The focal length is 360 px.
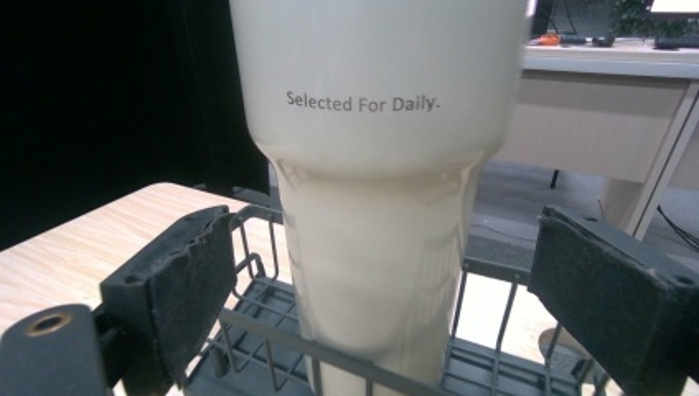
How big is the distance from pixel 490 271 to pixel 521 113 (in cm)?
133.6

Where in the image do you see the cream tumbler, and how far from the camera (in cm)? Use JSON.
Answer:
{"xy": [375, 205], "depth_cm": 11.2}

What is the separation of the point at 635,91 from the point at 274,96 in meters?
1.498

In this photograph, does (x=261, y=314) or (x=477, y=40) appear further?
(x=261, y=314)

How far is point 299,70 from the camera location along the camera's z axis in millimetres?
92

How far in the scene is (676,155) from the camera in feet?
3.986

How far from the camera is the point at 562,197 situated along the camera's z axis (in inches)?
77.56

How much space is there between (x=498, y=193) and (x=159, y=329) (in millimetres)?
2140

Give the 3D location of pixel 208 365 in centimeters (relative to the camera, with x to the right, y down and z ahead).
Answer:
(-9.6, 11.5, 24.5)

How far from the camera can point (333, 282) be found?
13.3 centimetres

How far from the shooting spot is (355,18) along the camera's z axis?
8.3 centimetres

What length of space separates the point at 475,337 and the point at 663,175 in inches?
55.82

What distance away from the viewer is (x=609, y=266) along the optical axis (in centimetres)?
7.1

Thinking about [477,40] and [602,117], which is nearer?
[477,40]

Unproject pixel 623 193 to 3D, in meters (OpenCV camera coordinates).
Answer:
(1.166, -0.016, 1.507)

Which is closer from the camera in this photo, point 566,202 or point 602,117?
point 602,117

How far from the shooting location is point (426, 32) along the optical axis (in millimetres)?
85

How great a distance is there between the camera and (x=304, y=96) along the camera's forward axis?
3.74 inches
